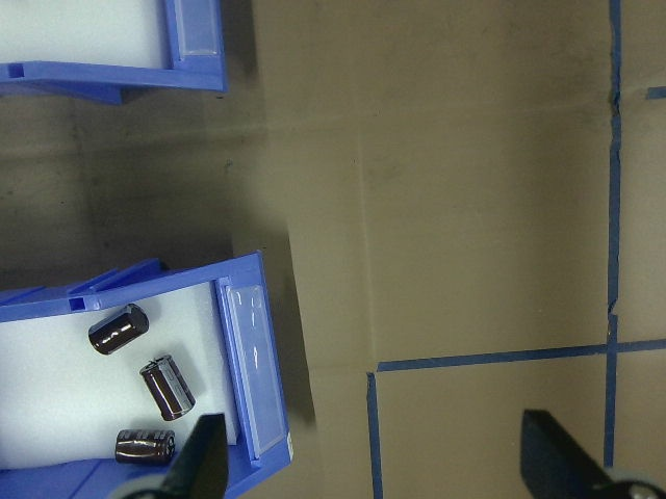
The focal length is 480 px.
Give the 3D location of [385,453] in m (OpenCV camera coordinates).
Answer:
(0.049, 0.207, 0.485)

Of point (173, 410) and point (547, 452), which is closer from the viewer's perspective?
point (547, 452)

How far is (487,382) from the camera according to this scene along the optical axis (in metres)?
0.468

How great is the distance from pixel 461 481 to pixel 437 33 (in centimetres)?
42.9

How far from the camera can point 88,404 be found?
434mm

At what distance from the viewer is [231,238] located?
437 mm

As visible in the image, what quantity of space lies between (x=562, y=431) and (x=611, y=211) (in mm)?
359

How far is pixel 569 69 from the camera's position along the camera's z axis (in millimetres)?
399

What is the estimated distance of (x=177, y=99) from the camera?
411 mm

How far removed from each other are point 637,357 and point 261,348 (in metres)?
0.356

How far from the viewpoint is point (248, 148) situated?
0.419 meters

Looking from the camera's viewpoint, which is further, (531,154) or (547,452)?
(531,154)

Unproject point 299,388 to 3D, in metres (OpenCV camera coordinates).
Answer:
(-0.037, 0.136, 0.468)

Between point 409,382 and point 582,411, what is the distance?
0.573 feet

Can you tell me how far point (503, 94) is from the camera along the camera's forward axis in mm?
404

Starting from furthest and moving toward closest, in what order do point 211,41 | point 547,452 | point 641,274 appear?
1. point 641,274
2. point 211,41
3. point 547,452

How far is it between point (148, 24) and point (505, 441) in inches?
19.52

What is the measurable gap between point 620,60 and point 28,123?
20.27 inches

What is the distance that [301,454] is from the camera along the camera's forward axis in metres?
0.487

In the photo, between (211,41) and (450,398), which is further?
(450,398)

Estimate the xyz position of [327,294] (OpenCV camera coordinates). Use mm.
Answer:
(-9, 43, 453)

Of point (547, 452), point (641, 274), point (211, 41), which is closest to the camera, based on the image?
point (547, 452)

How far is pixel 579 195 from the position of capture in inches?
16.65
